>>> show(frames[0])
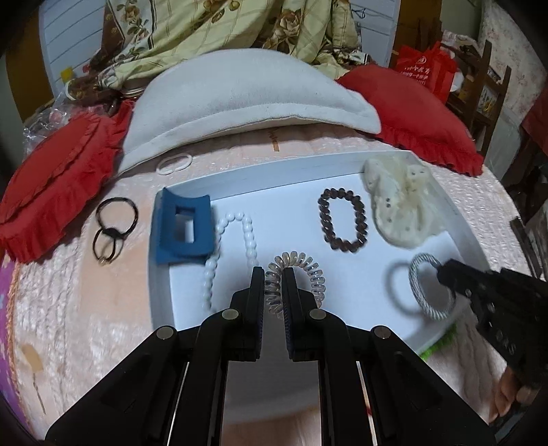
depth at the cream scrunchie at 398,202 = 19.3 cm
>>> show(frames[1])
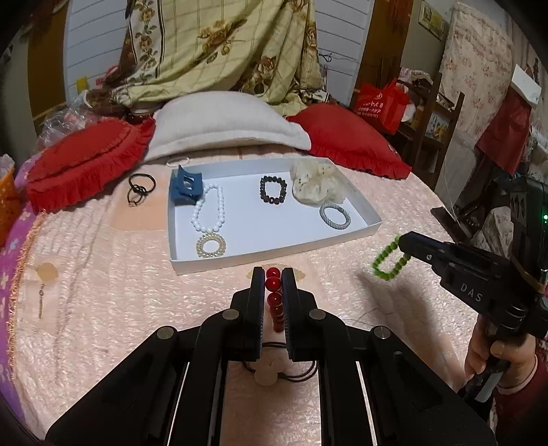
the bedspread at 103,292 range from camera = 20.6 cm
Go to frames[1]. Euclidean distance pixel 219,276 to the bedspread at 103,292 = 16.8 cm
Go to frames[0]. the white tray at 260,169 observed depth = 21.8 cm
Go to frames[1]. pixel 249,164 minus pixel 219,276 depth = 15.2 cm
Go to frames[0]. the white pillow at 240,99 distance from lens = 23.5 cm
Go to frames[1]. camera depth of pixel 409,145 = 97.1 cm
